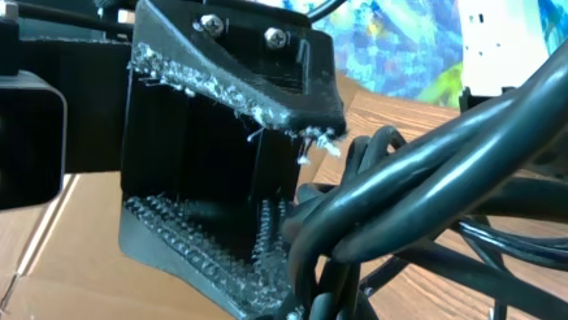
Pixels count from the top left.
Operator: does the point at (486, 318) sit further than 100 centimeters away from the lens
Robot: Nope
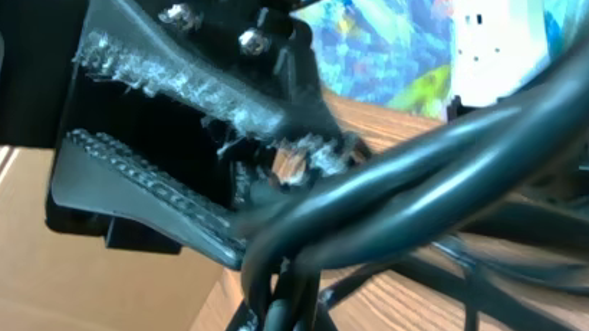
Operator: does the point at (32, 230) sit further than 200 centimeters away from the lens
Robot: Nope
